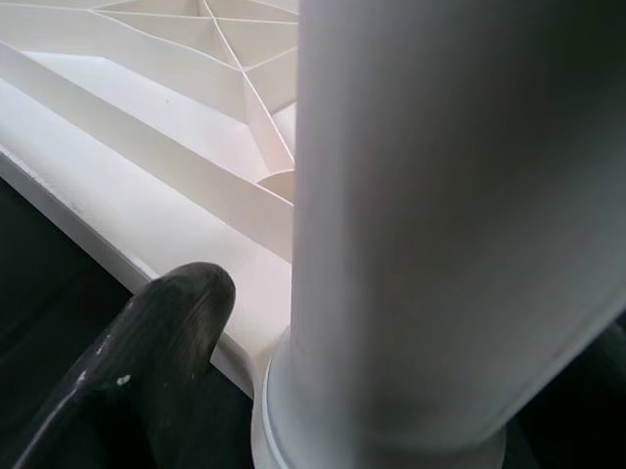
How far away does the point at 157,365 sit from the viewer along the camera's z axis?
0.060 metres

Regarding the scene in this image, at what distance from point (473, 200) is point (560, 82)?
1.23 inches

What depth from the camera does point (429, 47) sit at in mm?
41

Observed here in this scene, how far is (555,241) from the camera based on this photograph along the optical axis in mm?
64

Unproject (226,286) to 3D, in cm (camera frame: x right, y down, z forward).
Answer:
(-1.7, 1.2, 8.2)

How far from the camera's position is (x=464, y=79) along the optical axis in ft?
0.152

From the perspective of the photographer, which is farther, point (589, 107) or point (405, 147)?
point (405, 147)

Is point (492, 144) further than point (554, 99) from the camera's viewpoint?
Yes

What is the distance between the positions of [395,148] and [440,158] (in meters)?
0.012

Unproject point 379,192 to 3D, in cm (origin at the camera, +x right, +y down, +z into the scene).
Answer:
(1.1, -0.6, 6.6)

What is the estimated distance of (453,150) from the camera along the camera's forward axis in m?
0.068

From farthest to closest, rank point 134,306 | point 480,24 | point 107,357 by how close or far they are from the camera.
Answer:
point 134,306 → point 107,357 → point 480,24

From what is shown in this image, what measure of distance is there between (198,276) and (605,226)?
0.073 metres

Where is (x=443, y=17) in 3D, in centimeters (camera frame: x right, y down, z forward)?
(1.4, -2.2, 4.1)

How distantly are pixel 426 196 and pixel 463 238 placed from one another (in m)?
0.012

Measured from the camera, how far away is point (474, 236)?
0.248 feet

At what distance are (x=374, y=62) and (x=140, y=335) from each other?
2.06 inches

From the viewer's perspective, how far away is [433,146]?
68 mm

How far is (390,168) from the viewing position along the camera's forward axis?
64 millimetres

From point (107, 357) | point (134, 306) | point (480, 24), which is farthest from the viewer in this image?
point (134, 306)

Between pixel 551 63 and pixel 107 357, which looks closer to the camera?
pixel 551 63

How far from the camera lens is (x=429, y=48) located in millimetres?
41
